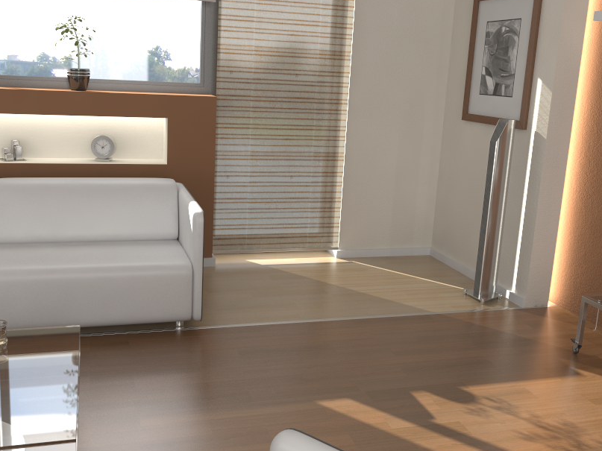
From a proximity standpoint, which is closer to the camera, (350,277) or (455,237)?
(350,277)

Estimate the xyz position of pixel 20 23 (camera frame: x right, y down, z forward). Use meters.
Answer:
(-1.86, -1.34, 4.31)

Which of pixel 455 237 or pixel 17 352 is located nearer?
pixel 17 352

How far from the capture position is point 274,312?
12.8 ft

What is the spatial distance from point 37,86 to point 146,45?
79cm

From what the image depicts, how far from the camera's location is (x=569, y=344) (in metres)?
3.69

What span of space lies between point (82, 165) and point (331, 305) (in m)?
1.86

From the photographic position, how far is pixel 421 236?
5319 mm

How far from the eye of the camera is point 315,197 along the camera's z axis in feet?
16.2

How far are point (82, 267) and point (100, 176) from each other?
1205mm

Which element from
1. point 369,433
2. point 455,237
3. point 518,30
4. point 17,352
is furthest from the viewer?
point 455,237

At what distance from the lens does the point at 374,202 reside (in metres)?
5.13

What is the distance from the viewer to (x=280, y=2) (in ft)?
14.9

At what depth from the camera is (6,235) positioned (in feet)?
12.0

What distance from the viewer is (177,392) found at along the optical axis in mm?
2894

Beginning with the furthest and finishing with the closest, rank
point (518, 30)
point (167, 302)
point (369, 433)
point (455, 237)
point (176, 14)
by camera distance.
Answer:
point (455, 237)
point (176, 14)
point (518, 30)
point (167, 302)
point (369, 433)

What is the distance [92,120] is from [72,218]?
1.00 metres

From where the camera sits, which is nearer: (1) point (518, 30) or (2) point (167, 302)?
(2) point (167, 302)

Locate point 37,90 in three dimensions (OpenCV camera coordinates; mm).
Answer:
(-1666, -854, 4118)

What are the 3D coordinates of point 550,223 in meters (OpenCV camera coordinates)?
(1.55, -0.02, 4.16)

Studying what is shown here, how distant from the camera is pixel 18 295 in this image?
322cm

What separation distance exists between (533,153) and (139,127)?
2631mm

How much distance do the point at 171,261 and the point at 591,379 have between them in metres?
2.18
